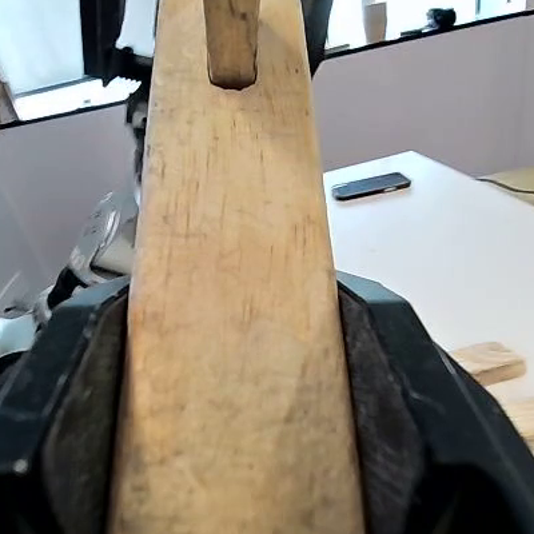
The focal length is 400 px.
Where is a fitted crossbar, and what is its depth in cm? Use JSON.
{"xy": [232, 4], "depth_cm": 9.1}
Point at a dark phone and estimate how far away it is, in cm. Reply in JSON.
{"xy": [374, 183], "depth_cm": 89.1}
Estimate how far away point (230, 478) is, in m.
0.067
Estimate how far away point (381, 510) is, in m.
0.061
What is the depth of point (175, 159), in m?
0.095
